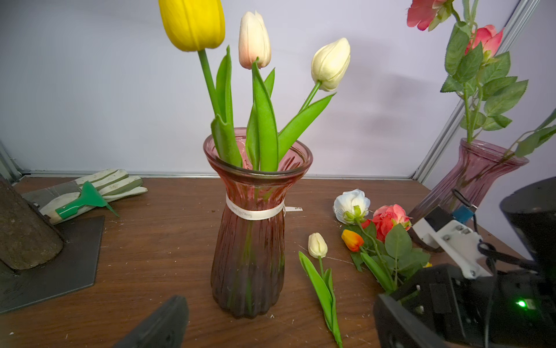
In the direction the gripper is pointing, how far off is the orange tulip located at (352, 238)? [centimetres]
24.1 centimetres
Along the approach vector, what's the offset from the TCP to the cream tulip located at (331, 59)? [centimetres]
15.7 centimetres
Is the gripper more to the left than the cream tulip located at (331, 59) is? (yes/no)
yes
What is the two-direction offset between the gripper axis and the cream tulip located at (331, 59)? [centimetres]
5.1 centimetres right / 10.6 centimetres up
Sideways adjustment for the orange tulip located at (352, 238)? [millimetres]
147 millimetres right
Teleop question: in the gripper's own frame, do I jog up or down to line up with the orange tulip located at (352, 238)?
down
